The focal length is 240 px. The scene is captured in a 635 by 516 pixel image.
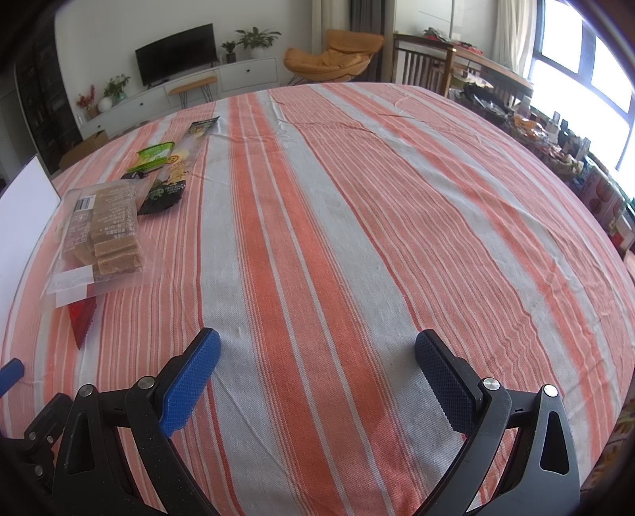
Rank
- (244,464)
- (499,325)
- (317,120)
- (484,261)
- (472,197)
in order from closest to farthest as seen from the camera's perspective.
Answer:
(244,464)
(499,325)
(484,261)
(472,197)
(317,120)

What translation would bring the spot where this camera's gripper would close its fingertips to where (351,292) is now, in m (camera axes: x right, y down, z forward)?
(0.019, -0.020, 0.004)

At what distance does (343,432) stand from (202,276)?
118 mm

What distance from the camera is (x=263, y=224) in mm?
167

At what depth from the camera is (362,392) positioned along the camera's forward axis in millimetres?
101

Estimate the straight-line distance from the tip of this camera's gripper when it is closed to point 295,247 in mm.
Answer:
53

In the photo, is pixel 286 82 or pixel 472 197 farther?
pixel 286 82

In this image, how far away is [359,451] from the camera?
0.083 metres

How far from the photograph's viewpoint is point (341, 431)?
9.0 cm

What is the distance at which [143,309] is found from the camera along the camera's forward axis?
127 millimetres

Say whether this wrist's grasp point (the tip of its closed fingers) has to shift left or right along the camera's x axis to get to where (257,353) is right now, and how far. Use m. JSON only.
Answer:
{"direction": "left", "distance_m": 0.029}

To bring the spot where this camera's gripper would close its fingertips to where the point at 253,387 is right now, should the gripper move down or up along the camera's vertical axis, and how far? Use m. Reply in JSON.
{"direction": "down", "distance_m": 0.023}

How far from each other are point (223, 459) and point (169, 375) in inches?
2.07

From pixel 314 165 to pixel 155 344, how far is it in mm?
192

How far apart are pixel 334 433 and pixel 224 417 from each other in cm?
5.2

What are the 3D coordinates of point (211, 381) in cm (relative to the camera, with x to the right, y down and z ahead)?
(-5.1, 5.9, 10.4)

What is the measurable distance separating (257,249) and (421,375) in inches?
4.73

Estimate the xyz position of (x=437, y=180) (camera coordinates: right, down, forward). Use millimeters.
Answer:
(117, -77, 200)

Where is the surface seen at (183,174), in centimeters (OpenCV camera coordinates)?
(-12.1, -8.0, 19.2)

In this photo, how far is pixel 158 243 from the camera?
16.0cm

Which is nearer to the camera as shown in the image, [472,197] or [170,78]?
[472,197]

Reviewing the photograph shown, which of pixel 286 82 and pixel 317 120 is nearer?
pixel 317 120

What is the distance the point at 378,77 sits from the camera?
6.253ft

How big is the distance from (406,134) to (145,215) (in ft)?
0.998

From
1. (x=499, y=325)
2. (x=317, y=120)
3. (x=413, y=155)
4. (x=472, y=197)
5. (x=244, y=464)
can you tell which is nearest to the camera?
(x=244, y=464)

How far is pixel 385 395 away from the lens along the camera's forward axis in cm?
9.9

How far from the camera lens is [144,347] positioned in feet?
0.368
